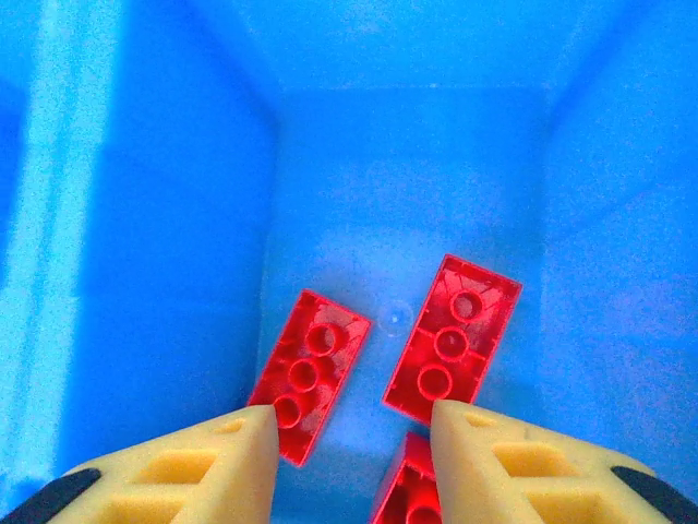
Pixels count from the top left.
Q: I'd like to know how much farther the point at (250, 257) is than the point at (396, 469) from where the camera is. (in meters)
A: 0.027m.
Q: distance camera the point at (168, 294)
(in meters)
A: 0.131m.
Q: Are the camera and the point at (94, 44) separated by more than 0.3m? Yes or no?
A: No.
